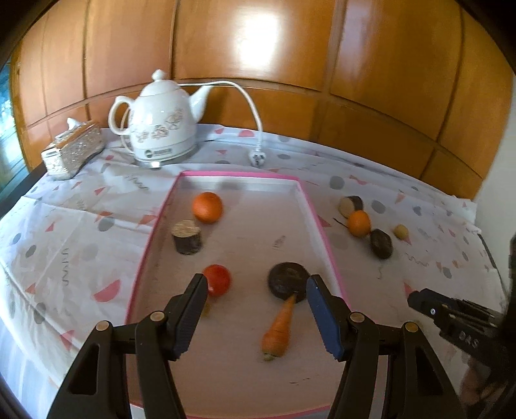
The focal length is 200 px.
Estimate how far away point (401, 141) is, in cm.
40.4
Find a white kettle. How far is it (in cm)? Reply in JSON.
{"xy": [163, 126], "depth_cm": 30.2}
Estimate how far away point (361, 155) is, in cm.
46.2
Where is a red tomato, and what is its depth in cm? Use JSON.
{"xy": [218, 279], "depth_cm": 16.9}
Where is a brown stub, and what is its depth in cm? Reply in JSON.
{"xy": [187, 237], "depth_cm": 19.6}
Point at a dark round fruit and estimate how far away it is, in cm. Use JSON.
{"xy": [288, 282], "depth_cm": 17.3}
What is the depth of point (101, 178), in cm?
31.3
